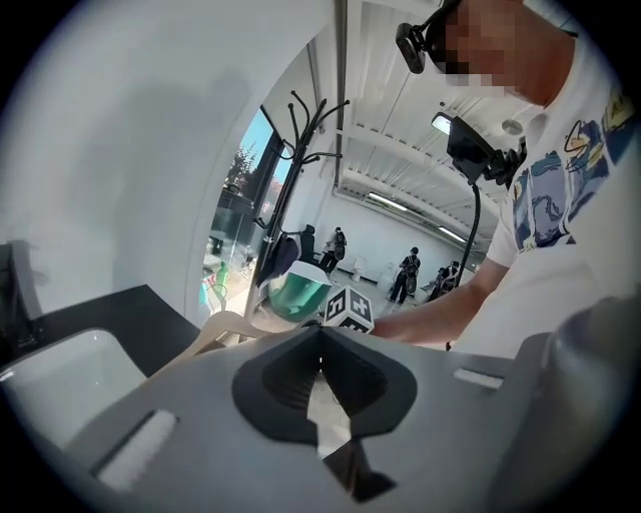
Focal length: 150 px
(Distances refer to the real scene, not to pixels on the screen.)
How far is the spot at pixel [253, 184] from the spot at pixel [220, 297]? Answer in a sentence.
Going straight from the spot at pixel [253, 184] to the spot at pixel [220, 297] covers 0.98 meters.
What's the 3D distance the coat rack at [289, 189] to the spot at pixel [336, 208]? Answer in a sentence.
Going straight from the coat rack at [289, 189] to the spot at pixel [336, 208] covers 4.18 meters.
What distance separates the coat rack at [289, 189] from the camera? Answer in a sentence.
In this image, the depth of the coat rack at [289, 189] is roughly 0.64 meters.
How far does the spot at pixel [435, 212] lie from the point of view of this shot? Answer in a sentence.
Relative to the camera, the spot at pixel [435, 212] sits at a depth of 3.37 meters.
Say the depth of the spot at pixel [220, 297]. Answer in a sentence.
From where the picture was taken, the spot at pixel [220, 297] is about 0.92 meters away.
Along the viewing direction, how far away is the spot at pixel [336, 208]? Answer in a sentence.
Relative to the camera, the spot at pixel [336, 208] sits at a depth of 4.62 meters.
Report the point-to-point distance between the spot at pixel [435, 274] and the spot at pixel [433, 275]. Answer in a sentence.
In the real scene, the spot at pixel [435, 274] and the spot at pixel [433, 275] are separated by 0.08 meters, point to point.
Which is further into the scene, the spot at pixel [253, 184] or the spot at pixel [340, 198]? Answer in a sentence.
Of the spot at pixel [253, 184] and the spot at pixel [340, 198], the more remote from the camera is the spot at pixel [340, 198].
